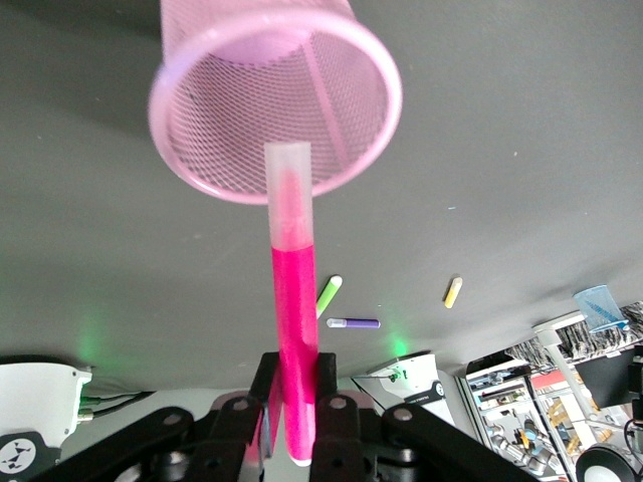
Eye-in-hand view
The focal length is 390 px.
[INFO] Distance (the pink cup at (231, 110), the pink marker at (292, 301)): 11.1 centimetres
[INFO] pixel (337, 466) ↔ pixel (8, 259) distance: 36.3 centimetres
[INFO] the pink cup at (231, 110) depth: 19.3 centimetres
